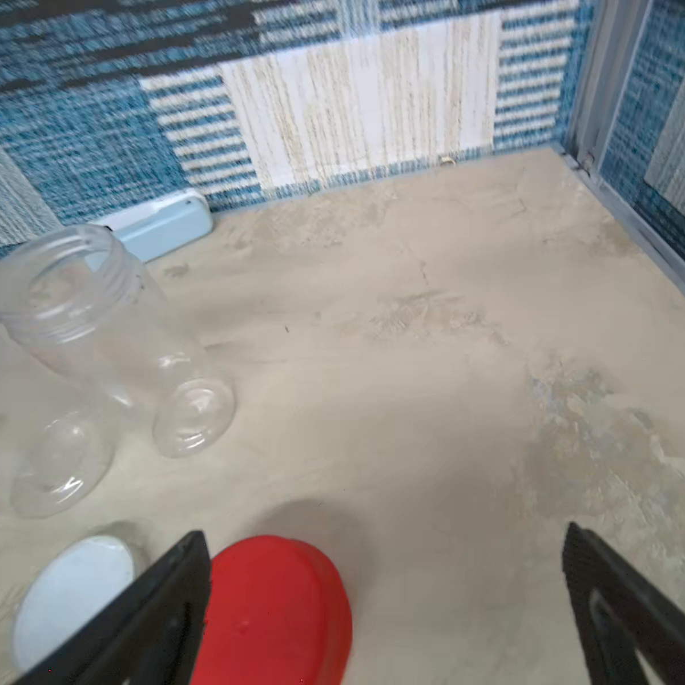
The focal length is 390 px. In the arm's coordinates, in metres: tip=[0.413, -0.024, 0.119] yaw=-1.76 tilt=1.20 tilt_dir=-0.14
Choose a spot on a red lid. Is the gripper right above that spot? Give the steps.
Red lid: pixel (278, 624)
Where the gripper would land: (415, 626)
Offset right in the picture ≈ -0.052 m
Offset up in the picture ≈ -0.003 m
Picture right, in the arm's axes = (cos(yaw), sin(yaw)) = (cos(-1.76), sin(-1.76)) = (-0.188, -0.982)
Picture up, in the arm's axes = (-sin(yaw), cos(yaw)) = (0.982, -0.188)
Move = offset right * picture right + offset up * picture up = -0.052 * (-0.188, -0.982) + (-0.003) * (0.982, -0.188) = (0.007, 0.052) m
Goal = tip + move = (0.413, -0.024) + (0.007, 0.052) = (0.420, 0.028) m
Length of the move = sqrt(0.007^2 + 0.052^2) = 0.052 m
Lined up (within 0.02 m)? 0.052 >= 0.02, so no
